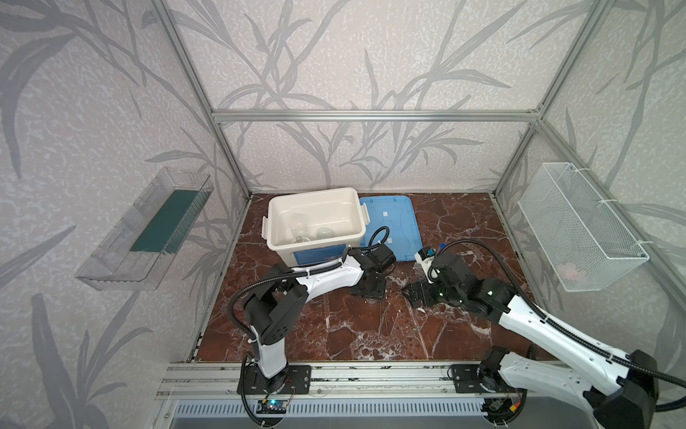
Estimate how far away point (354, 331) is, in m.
0.842
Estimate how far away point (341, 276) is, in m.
0.578
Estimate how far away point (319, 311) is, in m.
0.883
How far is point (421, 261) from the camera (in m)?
0.706
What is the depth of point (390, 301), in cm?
90.3
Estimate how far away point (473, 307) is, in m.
0.539
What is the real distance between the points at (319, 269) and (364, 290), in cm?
26.3
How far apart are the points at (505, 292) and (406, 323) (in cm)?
40.2
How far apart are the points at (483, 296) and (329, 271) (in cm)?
31.8
